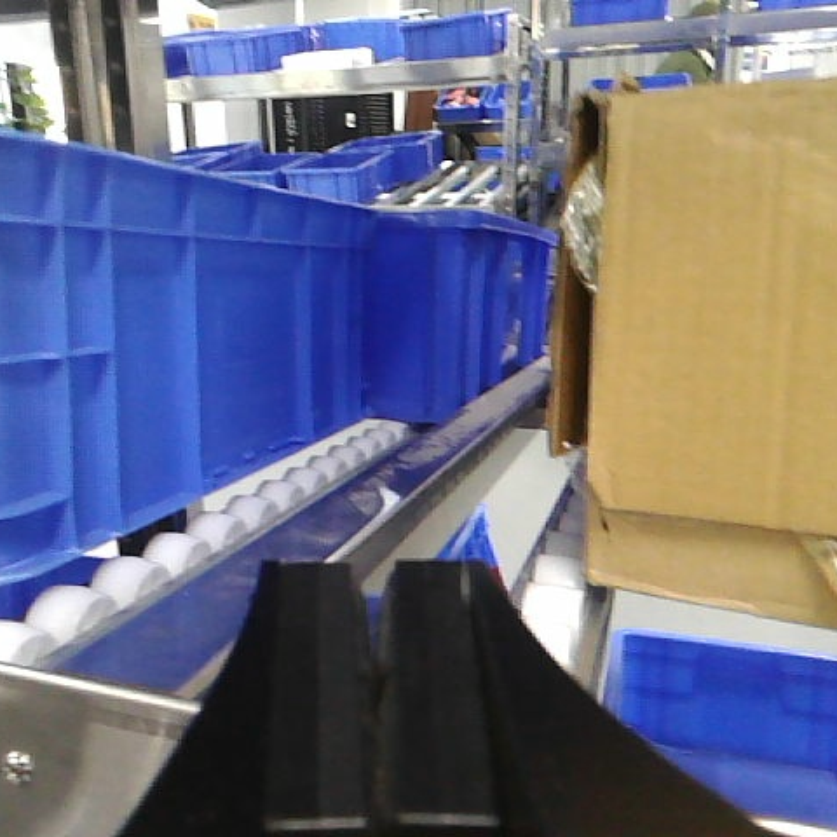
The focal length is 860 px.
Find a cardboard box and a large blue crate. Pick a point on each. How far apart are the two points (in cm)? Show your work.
Cardboard box: at (757, 321), depth: about 30.7 cm
Large blue crate: at (454, 283), depth: about 67.8 cm
Offset in the image plane: about 9.5 cm
Depth offset = 67.8 - 30.7 = 37.1 cm
Total distance = sqrt(offset in the image plane^2 + depth offset^2) = sqrt(9.5^2 + 37.1^2) = 38.3 cm
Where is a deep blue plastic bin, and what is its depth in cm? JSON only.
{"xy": [796, 736], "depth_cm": 103.7}
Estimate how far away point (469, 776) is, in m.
0.077
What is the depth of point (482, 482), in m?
0.536
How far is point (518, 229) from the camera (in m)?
0.794
